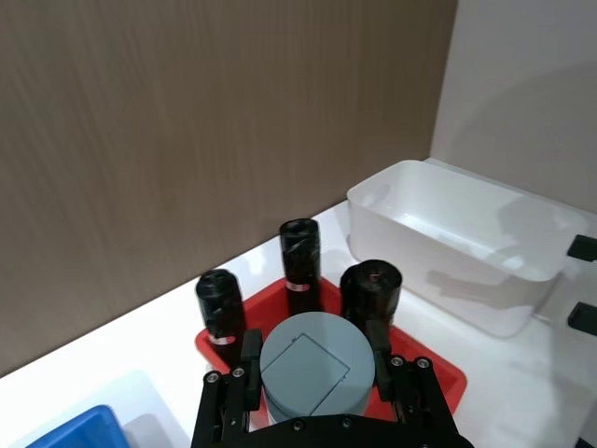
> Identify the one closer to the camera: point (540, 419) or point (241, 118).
Point (540, 419).
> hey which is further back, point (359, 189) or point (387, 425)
Point (359, 189).
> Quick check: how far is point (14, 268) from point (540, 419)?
23.8 in.
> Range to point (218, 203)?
22.3 in.
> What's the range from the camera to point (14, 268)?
16.2 in.
